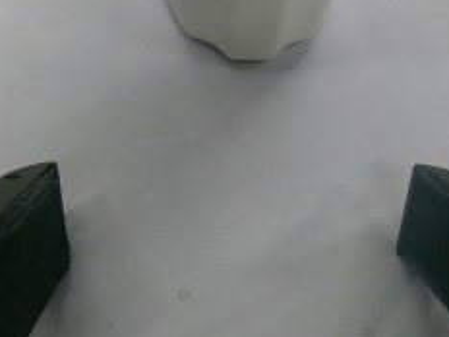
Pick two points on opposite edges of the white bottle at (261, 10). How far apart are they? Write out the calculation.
Real size ≈ 4.4 cm
Edges: (173, 10), (324, 10)
Size in pixels = 324 - 173 = 151 px
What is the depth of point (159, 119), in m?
0.118
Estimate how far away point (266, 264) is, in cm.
10.2
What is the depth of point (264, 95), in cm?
12.2
